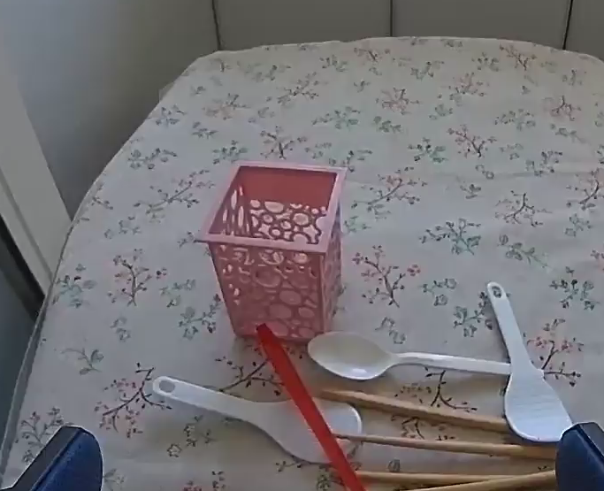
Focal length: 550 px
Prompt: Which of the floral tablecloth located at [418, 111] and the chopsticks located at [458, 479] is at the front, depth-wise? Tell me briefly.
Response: The chopsticks is nearer the lens.

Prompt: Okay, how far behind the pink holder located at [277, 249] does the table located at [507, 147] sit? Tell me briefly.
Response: Looks like 22.9cm.

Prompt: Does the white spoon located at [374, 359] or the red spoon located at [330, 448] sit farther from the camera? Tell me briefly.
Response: The more distant is the white spoon.

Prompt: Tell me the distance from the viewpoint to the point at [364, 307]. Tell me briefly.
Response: Close to 39.8cm.

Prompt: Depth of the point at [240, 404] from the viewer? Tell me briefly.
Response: That's 33.7cm.

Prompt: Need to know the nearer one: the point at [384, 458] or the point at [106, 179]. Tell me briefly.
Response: Closer: the point at [384, 458]

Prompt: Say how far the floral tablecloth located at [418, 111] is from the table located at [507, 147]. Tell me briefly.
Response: Straight line: 11.0cm.

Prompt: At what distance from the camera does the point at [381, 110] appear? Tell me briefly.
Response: It's about 59.8cm away.

